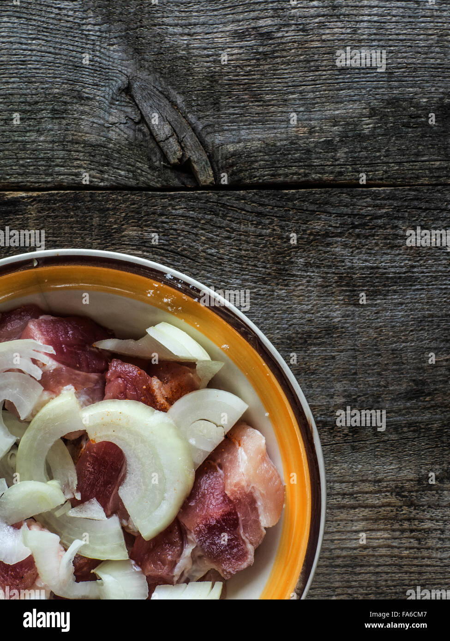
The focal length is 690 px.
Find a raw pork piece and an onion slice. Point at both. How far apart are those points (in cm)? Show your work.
Raw pork piece: at (232, 504), depth ≈ 30.8 cm
Onion slice: at (145, 459), depth ≈ 30.5 cm
Gap across the image ≈ 4.4 cm
Depth gap = 30.8 - 30.5 = 0.3 cm
Total distance = sqrt(gap across the image^2 + depth gap^2) = sqrt(4.4^2 + 0.3^2) = 4.4 cm
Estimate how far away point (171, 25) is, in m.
0.36
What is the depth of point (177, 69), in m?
0.36
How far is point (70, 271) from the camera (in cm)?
30.7
